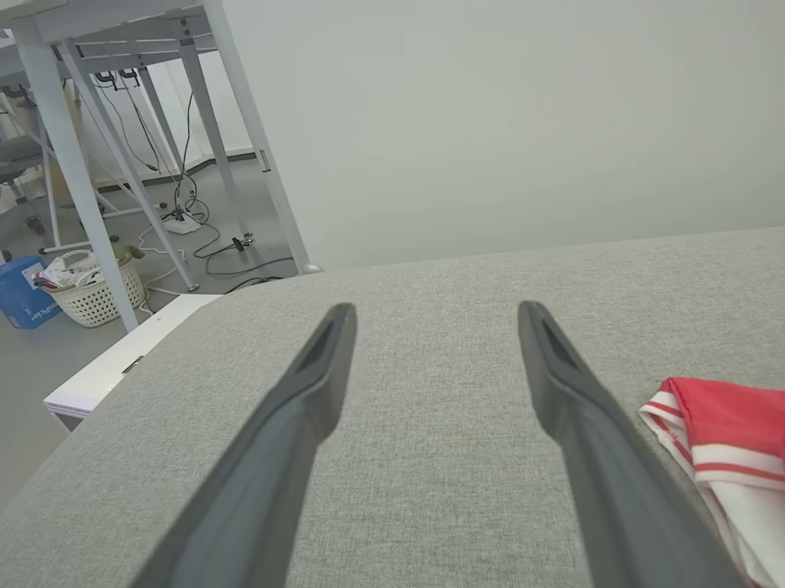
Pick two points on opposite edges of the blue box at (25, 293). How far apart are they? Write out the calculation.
Actual size ≈ 21.9 cm
Opposite edges: (6, 262), (43, 322)
Size in the image = √((43 − 6)² + (322 − 262)²) = 70 px
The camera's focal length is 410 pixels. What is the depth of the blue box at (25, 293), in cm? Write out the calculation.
Depth = focal length × actual size / size in the image = 410 × 21.9 / 70 = 128.3 cm
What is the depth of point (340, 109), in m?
0.595
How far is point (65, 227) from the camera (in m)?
2.114
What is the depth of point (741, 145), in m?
0.541
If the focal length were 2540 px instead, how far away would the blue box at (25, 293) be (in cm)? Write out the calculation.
Depth = focal length × actual size / size in the image = 2540 × 21.9 / 70 = 794.7 cm
